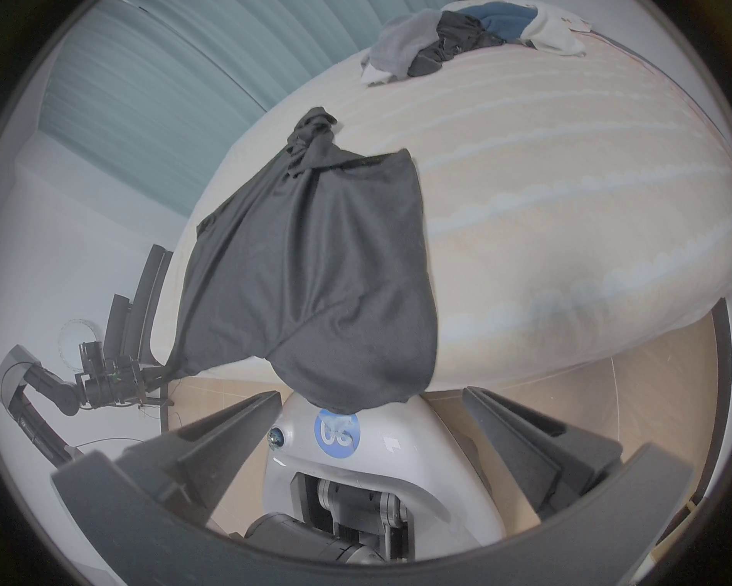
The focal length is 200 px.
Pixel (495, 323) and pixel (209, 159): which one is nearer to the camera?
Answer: pixel (495, 323)
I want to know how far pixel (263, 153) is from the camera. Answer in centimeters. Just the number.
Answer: 44.1
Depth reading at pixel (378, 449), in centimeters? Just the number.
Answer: 26.3
